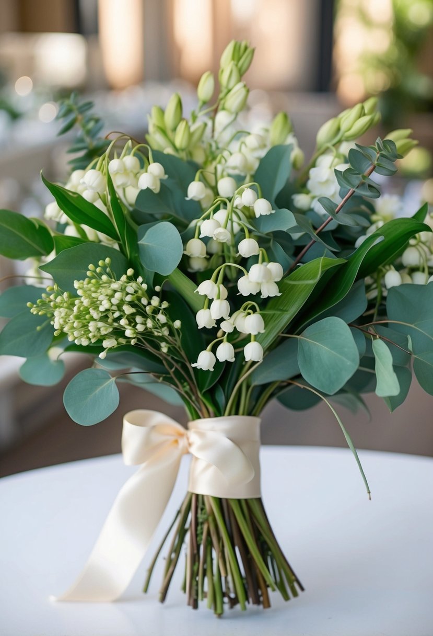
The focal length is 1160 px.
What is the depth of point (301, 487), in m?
0.961
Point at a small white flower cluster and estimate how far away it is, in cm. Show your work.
Location: (106, 310)
Edge pixels: (30, 303), (179, 324)
Size in the image = √((179 − 30)² + (324 − 303)²) = 150 px
Real size ≈ 8.9 cm
Depth = focal length × real size / size in the image = 1160 × 8.9 / 150 = 68.8 cm
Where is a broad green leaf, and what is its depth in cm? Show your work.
Location: (293, 296)
Edge pixels: (258, 341), (324, 257)
Size in the image = √((324 − 258)² + (341 − 257)²) = 107 px
Real size ≈ 6.5 cm
Depth = focal length × real size / size in the image = 1160 × 6.5 / 107 = 70.5 cm
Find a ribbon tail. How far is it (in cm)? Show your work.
Location: (127, 530)
Edge pixels: (87, 600), (176, 444)
Size in the image = √((176 − 87)² + (600 − 444)²) = 180 px
Real size ≈ 12.4 cm
Depth = focal length × real size / size in the image = 1160 × 12.4 / 180 = 79.9 cm
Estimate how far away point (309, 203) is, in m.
0.763
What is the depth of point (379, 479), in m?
0.967
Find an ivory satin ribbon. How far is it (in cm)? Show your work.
Location: (156, 485)
Edge pixels: (61, 599), (235, 416)
Size in the image = √((235 − 61)² + (599 − 416)²) = 253 px
Real size ≈ 17.3 cm
Depth = focal length × real size / size in the image = 1160 × 17.3 / 253 = 79.3 cm
